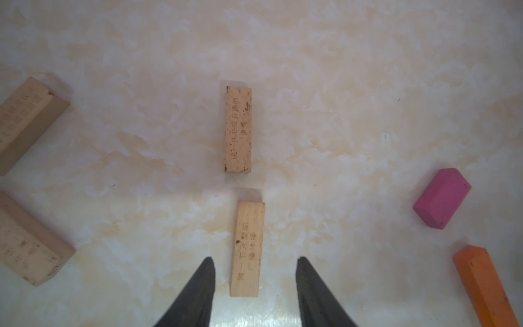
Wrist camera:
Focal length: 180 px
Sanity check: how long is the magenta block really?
65 mm

